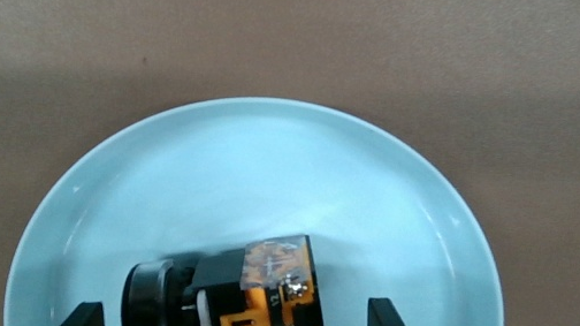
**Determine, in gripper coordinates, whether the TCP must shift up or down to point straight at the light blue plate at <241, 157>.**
up

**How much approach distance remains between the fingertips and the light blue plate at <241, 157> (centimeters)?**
1.1 centimeters

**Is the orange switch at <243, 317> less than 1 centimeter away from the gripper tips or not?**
no

